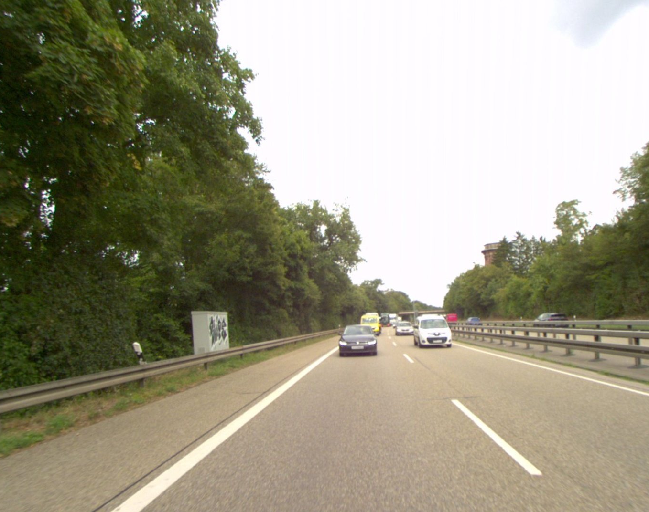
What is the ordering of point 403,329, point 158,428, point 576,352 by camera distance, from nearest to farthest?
point 158,428
point 576,352
point 403,329

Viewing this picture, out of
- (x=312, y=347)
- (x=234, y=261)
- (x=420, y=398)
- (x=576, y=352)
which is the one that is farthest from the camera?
(x=312, y=347)

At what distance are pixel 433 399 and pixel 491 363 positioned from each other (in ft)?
23.8

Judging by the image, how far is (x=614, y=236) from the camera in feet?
128

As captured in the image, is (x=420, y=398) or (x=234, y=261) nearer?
(x=420, y=398)

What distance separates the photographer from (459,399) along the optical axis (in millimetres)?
8443

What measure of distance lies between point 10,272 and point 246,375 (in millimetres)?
6781

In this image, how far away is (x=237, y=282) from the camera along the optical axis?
86.4 ft

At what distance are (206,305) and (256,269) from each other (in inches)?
136

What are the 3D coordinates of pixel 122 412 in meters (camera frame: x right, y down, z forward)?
(-3.84, 3.01, 8.36)

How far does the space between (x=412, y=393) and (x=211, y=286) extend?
1567cm

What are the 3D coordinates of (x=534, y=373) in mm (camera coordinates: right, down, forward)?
(6176, 3399, 11846)

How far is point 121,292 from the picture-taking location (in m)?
12.9

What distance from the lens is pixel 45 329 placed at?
31.3 feet

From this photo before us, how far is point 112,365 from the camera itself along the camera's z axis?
11920 millimetres

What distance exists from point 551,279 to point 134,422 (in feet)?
200

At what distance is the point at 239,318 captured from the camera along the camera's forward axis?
30.0 meters

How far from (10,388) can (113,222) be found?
7120mm

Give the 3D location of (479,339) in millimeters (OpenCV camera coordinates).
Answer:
(10369, 5536, 27640)

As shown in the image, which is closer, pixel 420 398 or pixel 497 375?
pixel 420 398

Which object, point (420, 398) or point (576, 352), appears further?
point (576, 352)

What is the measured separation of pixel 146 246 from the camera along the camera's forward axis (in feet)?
45.2

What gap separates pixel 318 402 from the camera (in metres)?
8.75
